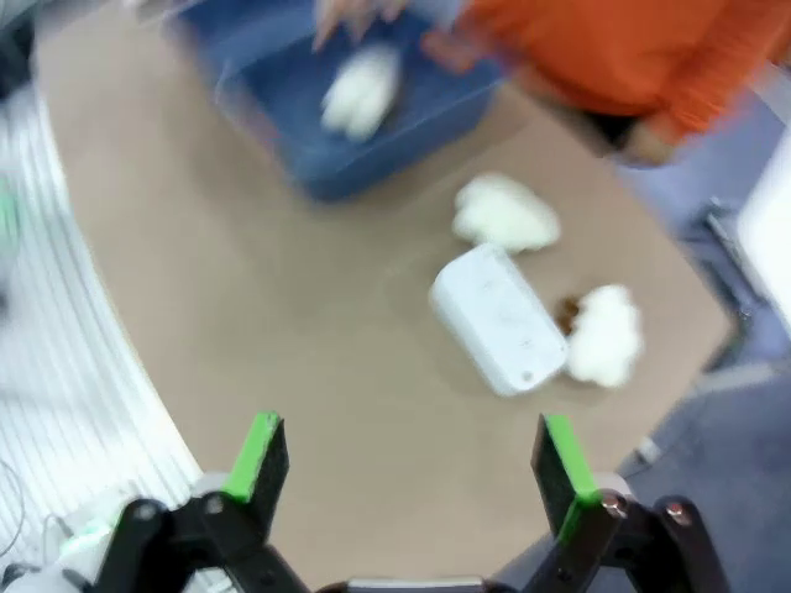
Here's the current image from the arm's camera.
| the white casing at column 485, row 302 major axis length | 13.6cm. |
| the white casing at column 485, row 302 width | 8.2cm. |
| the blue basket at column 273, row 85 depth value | 48.4cm. |
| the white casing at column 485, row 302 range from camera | 39.5cm. |
